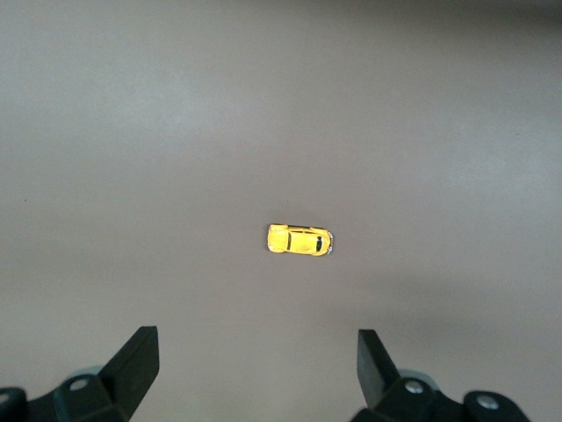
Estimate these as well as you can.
Checking: how far is the point at (515,163) from my camera right now? Round it.
Roughly 57 cm
Checking: how far is the point at (474,315) from my camera right now? Round it.
Roughly 60 cm
Checking: how far is the point at (276,260) from my camera right now? Round it.
Roughly 60 cm
